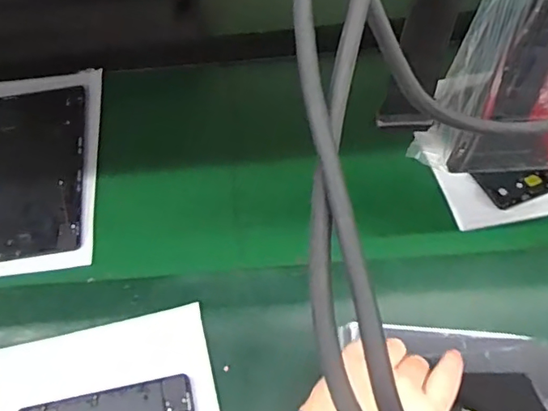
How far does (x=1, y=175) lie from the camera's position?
597 millimetres

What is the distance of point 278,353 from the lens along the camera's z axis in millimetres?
508

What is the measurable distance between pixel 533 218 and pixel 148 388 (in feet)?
1.35

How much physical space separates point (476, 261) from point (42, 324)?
41.8cm

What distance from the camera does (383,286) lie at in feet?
1.73

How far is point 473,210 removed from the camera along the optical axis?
22.98 inches

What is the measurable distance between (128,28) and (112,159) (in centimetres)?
20.6

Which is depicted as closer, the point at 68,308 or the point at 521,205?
the point at 68,308

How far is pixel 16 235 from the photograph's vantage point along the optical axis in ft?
1.83

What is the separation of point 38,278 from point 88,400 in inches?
5.07

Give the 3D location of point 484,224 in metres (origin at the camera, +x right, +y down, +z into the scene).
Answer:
(0.208, 0.017, 0.576)

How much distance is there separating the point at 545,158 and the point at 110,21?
546 mm

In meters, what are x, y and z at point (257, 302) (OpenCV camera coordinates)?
(-0.019, 0.091, 0.523)

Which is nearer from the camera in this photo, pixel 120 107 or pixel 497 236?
pixel 497 236

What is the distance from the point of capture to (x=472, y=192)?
59.3 cm

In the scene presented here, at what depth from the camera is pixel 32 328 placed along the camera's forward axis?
1.641ft

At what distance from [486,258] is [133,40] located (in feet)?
1.65

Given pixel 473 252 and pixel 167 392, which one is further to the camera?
pixel 473 252

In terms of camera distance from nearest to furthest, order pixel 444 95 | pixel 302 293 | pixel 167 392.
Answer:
pixel 444 95, pixel 167 392, pixel 302 293

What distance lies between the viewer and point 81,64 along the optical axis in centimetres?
69.1

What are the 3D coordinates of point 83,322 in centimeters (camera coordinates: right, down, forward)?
(-18.3, 11.0, 50.8)

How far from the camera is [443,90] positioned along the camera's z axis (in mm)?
347

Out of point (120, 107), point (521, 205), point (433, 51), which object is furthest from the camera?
point (120, 107)
